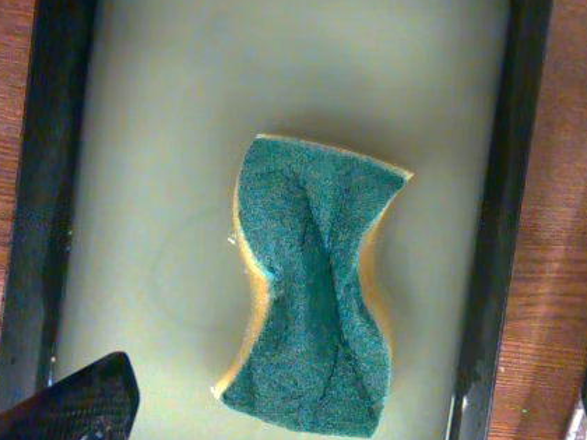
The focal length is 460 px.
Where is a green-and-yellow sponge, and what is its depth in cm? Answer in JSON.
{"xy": [313, 284], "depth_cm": 17.9}
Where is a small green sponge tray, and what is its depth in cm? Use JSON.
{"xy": [139, 129], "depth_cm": 19.9}
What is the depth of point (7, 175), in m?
0.200
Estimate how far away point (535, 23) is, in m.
0.206
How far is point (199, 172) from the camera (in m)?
0.202
